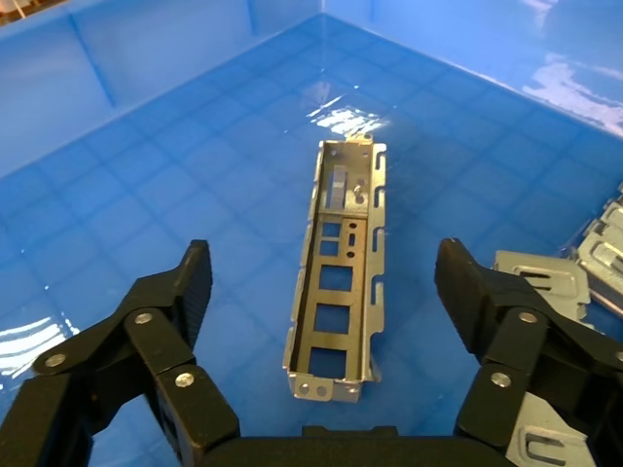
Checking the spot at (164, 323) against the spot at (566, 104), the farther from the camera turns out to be the spot at (566, 104).
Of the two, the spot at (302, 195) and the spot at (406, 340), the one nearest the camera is the spot at (406, 340).
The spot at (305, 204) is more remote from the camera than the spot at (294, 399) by 61 mm.
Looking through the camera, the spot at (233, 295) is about 197 mm away.
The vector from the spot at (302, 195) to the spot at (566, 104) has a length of 172 mm.
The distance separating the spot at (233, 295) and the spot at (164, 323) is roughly 92 mm.
